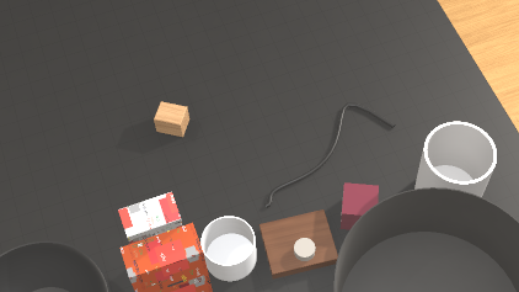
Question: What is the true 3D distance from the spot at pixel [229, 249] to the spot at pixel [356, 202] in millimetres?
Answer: 158 millimeters

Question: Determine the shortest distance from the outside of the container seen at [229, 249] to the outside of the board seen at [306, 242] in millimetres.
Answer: 10 millimeters

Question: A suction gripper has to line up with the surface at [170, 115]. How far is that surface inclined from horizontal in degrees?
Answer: 1 degree

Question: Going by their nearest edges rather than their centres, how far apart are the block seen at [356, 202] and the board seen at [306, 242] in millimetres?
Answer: 14 millimeters

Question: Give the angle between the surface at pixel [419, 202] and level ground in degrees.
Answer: 88 degrees

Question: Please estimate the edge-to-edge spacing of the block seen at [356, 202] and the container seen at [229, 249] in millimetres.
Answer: 103 millimeters

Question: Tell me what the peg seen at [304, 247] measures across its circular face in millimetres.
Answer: 24 millimeters

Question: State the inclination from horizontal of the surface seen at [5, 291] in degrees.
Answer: 38 degrees

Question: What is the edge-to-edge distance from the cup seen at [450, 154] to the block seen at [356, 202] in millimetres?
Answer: 47 millimeters

